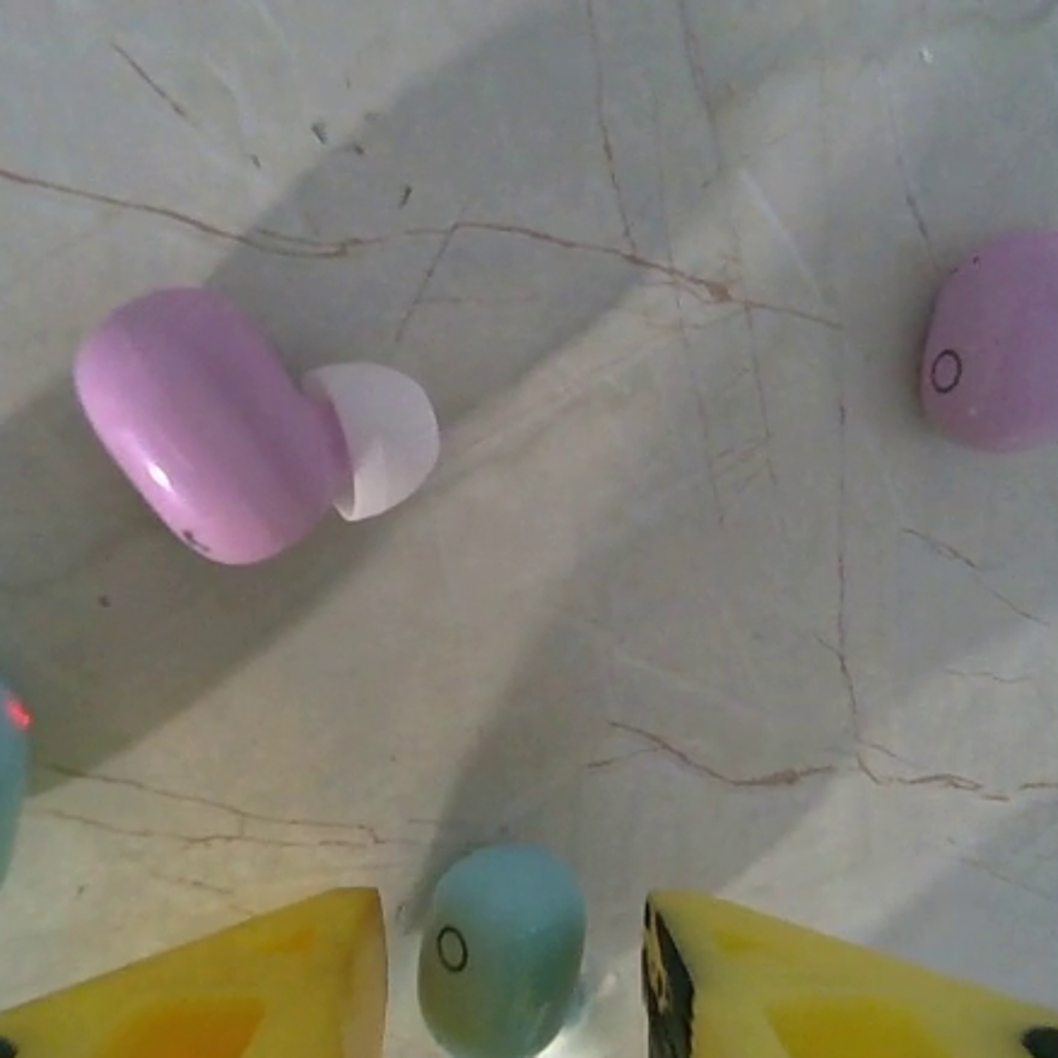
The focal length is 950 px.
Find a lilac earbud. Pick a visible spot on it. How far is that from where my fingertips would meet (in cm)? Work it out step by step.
Where the fingertips would meet: at (514, 938), depth ≈ 9.3 cm
Lilac earbud: at (239, 459), depth ≈ 6.8 cm
Forward = object depth − fingertip depth = 6.8 − 9.3 = -2.5 cm
Right of the fingertips ≈ -2.0 cm
Down from the fingertips ≈ -4.4 cm
Straight-line distance = √(forward² + right² + down²) = √((-2.5)² + (-2.0)² + (-4.4)²) = 5.4 cm
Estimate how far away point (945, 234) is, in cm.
9.7
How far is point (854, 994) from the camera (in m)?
0.069
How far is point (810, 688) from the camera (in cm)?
10.5
